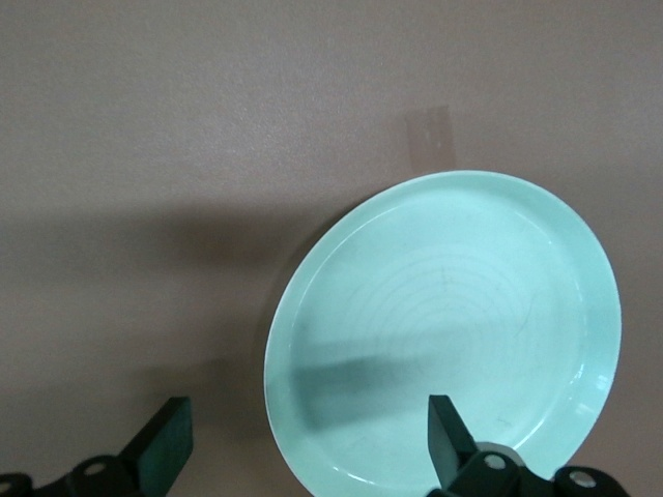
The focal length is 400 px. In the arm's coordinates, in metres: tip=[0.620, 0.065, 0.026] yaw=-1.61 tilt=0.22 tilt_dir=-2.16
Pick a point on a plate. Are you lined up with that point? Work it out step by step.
Plate: pixel (463, 285)
Where the gripper would land: (301, 370)
Gap right in the image ~ 0.084 m
Gap up in the image ~ 0.036 m
Image right, in the arm's axes = (cos(yaw), sin(yaw)) = (cos(-1.61), sin(-1.61)) = (-0.039, -0.999)
Image up, in the arm's axes = (-sin(yaw), cos(yaw)) = (0.999, -0.039)
Move = gap right * image right + gap up * image up = 0.084 * (-0.039, -0.999) + 0.036 * (0.999, -0.039) = (0.033, -0.085) m
New position = tip + move = (0.620, 0.065) + (0.033, -0.085) = (0.653, -0.020) m
Distance to move = sqrt(0.033**2 + (-0.085)**2) = 0.091 m
Lined up (within 0.02 m)? 0.091 >= 0.02, so no
